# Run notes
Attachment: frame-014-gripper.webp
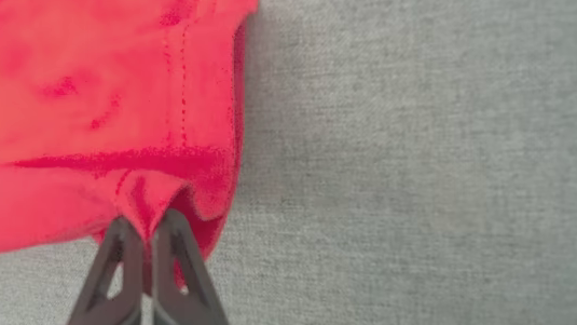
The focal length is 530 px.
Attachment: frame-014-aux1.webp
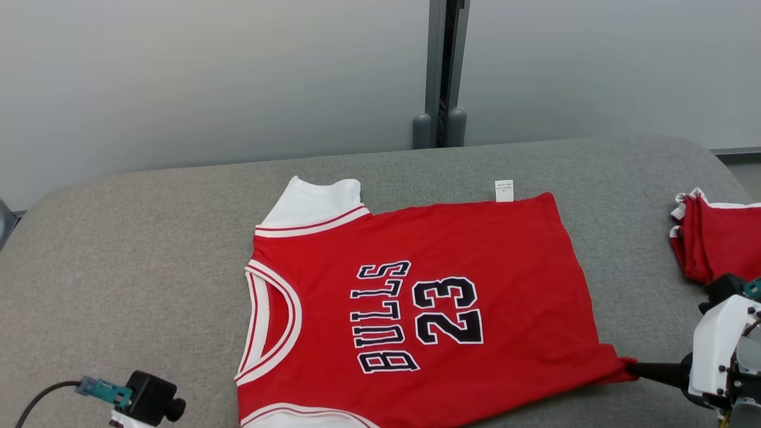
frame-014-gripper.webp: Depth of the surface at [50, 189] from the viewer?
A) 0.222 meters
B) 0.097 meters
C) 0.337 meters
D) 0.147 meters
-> D)
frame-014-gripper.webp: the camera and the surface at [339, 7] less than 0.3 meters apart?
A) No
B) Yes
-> B)
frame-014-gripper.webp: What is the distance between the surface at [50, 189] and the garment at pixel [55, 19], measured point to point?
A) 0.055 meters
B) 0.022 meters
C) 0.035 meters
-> A)
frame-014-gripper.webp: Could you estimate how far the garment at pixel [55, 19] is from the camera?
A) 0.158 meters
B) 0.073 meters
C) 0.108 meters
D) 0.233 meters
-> A)
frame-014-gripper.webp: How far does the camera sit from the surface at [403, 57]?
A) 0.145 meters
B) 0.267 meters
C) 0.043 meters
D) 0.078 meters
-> A)
